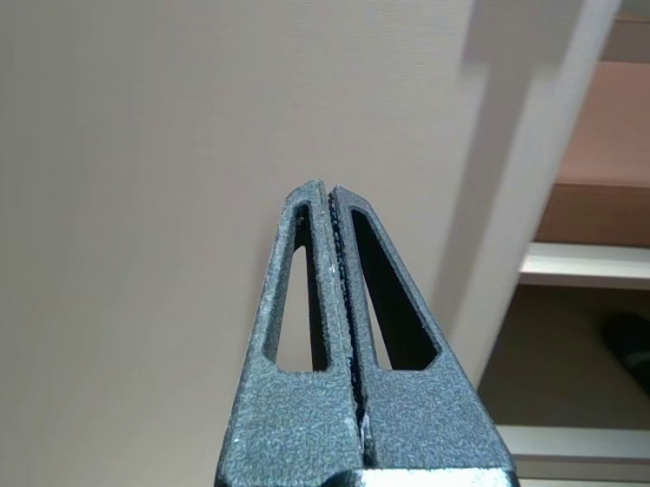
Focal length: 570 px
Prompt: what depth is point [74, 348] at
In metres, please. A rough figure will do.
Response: 0.53 m

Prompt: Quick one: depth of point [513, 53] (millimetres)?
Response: 404 mm

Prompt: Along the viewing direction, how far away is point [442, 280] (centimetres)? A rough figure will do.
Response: 52 cm

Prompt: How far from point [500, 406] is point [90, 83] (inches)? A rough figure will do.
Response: 31 in

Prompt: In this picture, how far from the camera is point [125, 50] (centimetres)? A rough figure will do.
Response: 37 cm

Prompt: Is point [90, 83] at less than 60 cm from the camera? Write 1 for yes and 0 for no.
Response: 1

